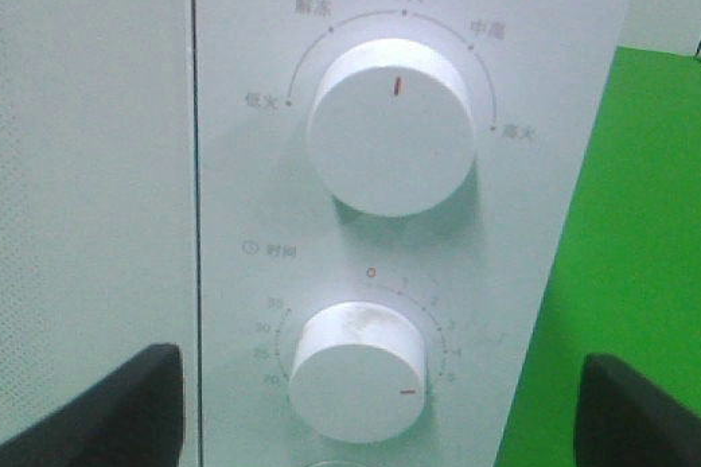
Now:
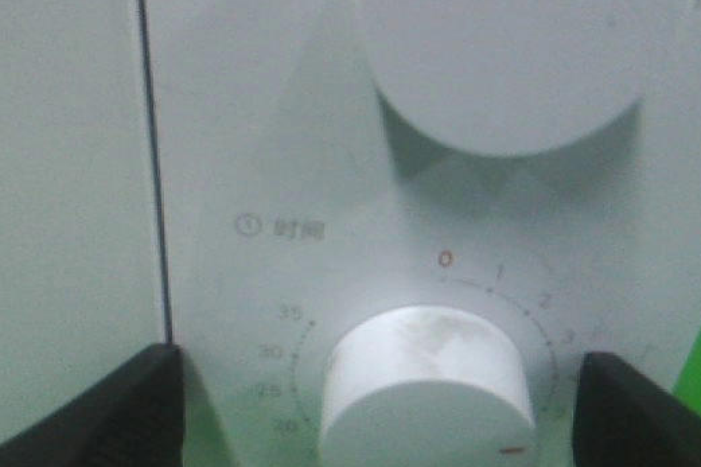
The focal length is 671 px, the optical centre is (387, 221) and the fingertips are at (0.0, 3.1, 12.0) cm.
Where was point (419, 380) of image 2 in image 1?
[348, 344]
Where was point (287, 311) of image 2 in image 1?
[273, 302]
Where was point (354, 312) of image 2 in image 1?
[316, 304]
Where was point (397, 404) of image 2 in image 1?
[335, 360]
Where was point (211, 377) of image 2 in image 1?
[224, 343]
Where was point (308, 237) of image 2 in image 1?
[287, 256]
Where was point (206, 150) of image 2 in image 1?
[228, 203]
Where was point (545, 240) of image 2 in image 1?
[431, 263]
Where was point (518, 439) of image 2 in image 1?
[411, 384]
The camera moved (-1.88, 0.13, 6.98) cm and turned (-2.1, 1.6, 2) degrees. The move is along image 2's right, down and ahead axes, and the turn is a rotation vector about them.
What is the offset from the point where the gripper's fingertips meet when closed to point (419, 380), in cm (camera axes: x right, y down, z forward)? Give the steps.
In image 1: (348, 344)
Lens distortion: small
With the camera's turn undone = (348, 344) rotated by (2.1, -1.6, -2) degrees = (333, 321)
Disparity in x = 333 - 419 = -86 px
Pixels from centre = 333 - 387 = -54 px
Depth = (focal length · move right - pixels from centre · move ahead) / disparity = (671 · (-1.88) - (-54) · 6.98) / (-86) = (-1261.48 - (-376.92)) / (-86) = -884.56 / (-86) = 10.3 cm
Right of the camera = (x - centre x) · depth / focal length = (419 - 387) · 10.3 / 671 = 0.5 cm
Down from the camera = (y - centre y) · depth / focal length = (380 - 221) · 10.3 / 671 = 2.4 cm
Offset = (right, down, depth) - fingertips = (0.5, 2.4, 10.3) - (0.0, 3.1, 12.0) = (0.5, -0.7, -1.7) cm
Between the fingers? maybe
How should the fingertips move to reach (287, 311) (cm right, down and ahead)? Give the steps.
In image 1: (273, 302)
Lens distortion: small
With the camera's turn undone = (273, 302) rotated by (2.1, -1.6, -2) degrees = (257, 282)
Disparity in x = 257 - 287 = -30 px
Pixels from centre = 257 - 387 = -130 px
Depth = (focal length · move right - pixels from centre · move ahead) / disparity = (671 · (-1.88) - (-130) · 6.98) / (-30) = (-1261.48 - (-907.4)) / (-30) = -354.08 / (-30) = 11.8 cm
Right of the camera = (x - centre x) · depth / focal length = (287 - 387) · 11.8 / 671 = -1.8 cm
Down from the camera = (y - centre y) · depth / focal length = (311 - 221) · 11.8 / 671 = 1.6 cm
Offset = (right, down, depth) - fingertips = (-1.8, 1.6, 11.8) - (0.0, 3.1, 12.0) = (-1.8, -1.5, -0.2) cm
Between the fingers? maybe
